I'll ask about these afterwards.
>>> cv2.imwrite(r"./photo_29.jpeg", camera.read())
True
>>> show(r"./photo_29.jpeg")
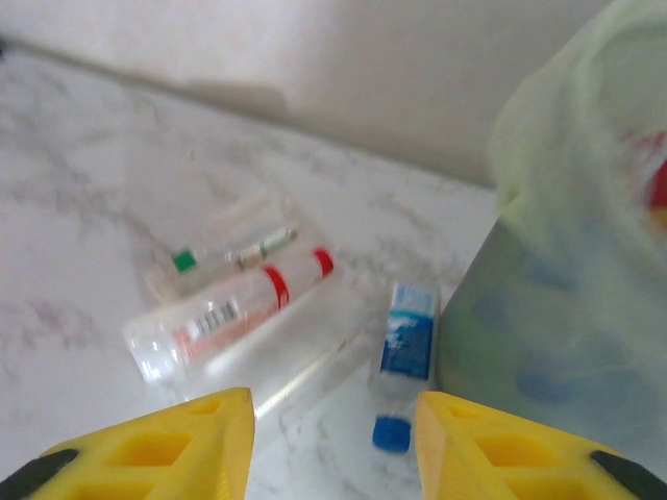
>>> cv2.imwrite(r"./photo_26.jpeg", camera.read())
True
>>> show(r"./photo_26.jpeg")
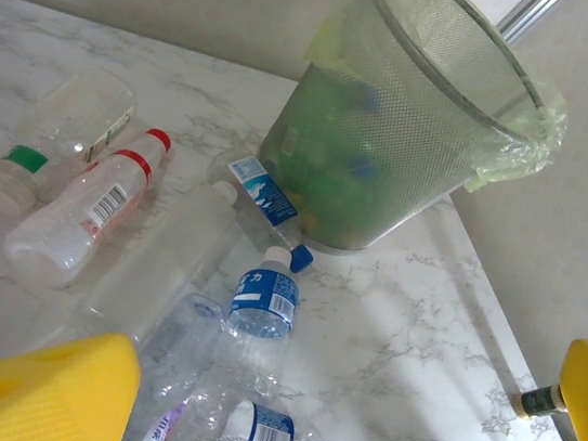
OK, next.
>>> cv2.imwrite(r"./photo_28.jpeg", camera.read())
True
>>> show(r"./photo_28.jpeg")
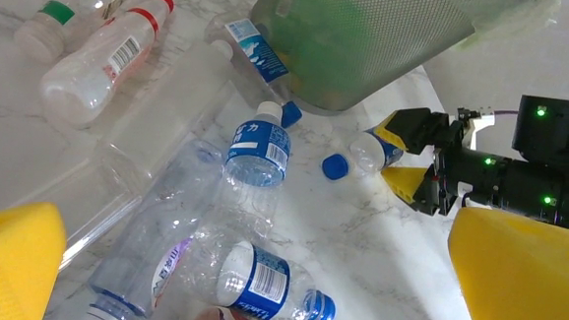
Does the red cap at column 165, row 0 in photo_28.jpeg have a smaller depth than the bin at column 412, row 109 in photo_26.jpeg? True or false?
false
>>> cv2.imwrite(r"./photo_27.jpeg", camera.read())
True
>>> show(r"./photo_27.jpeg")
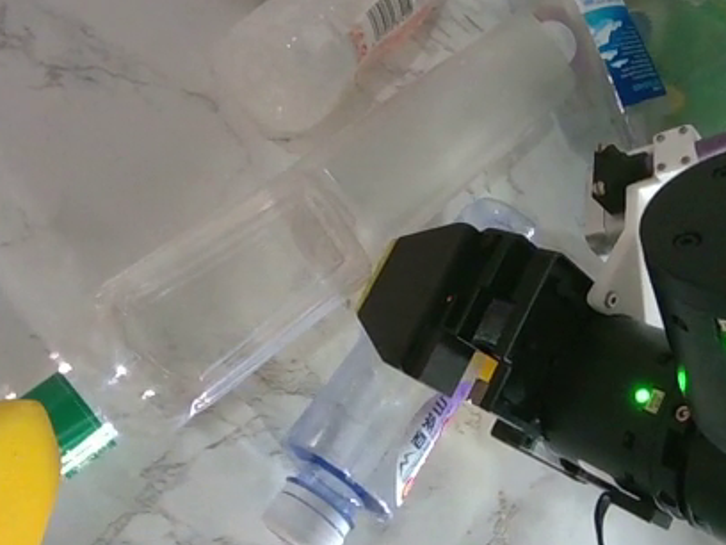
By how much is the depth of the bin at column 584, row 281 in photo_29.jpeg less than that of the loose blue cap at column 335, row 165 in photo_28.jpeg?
311 mm
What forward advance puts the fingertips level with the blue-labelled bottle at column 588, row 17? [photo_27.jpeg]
about 352 mm
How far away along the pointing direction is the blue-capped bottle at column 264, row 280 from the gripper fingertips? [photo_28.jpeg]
about 143 mm
